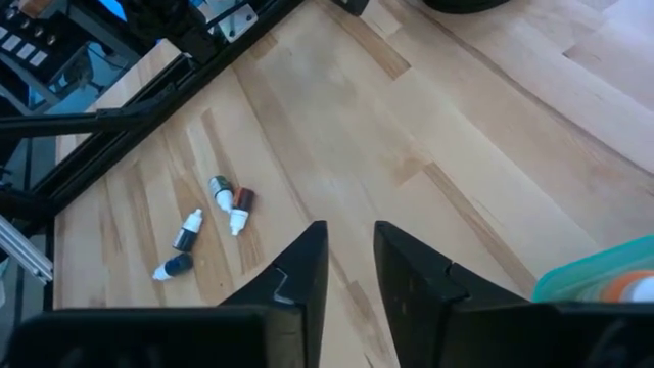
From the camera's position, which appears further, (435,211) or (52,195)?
(52,195)

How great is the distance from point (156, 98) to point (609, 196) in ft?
1.703

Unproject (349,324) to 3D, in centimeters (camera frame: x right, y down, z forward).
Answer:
(2.0, 11.3, 26.4)

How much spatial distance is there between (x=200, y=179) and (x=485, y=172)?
0.313 meters

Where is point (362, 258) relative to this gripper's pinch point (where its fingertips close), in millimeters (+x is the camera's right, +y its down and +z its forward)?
(21, 45, 170)

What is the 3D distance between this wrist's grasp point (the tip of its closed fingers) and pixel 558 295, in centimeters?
12.1

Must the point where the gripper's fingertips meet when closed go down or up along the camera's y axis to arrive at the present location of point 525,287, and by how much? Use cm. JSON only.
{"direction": "down", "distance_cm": 5.2}

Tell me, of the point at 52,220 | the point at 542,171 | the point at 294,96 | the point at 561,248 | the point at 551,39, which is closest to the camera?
the point at 561,248

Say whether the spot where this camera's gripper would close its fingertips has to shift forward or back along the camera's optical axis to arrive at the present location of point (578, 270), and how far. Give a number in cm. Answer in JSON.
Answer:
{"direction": "forward", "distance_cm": 4.9}

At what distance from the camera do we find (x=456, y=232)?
25.4 centimetres

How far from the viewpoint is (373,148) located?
313mm

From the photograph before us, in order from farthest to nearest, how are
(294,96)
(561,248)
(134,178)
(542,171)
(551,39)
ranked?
(134,178) → (294,96) → (551,39) → (542,171) → (561,248)

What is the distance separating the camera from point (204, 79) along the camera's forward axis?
0.465 meters

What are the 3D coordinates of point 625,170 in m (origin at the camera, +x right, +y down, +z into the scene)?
(0.203, -0.008, 0.221)

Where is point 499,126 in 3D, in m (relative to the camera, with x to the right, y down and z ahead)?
(0.143, -0.046, 0.269)

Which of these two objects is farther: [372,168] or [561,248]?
[372,168]

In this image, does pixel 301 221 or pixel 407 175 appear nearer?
pixel 407 175

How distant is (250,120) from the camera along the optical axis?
404 millimetres

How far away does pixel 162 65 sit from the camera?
1.787 ft

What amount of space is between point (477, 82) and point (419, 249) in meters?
0.257

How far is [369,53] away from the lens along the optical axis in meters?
0.358

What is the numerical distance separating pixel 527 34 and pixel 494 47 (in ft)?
0.091

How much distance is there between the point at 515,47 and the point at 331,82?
0.585ft

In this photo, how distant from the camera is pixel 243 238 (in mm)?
342

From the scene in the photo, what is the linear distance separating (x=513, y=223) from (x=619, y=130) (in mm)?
97

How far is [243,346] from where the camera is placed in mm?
36

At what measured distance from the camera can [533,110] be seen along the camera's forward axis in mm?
261
